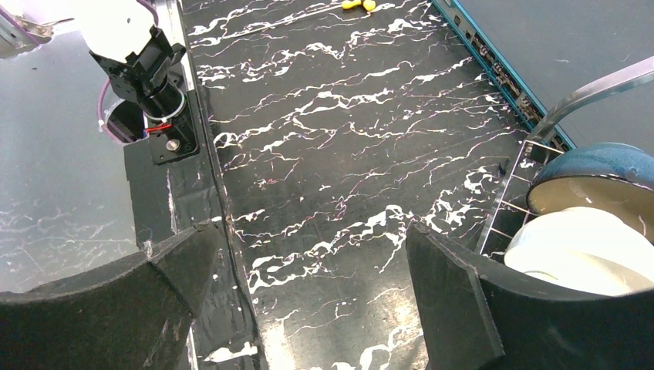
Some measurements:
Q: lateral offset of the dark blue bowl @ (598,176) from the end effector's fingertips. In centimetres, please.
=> Right by 24.2 centimetres
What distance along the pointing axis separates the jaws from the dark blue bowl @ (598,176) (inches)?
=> 4.1 inches
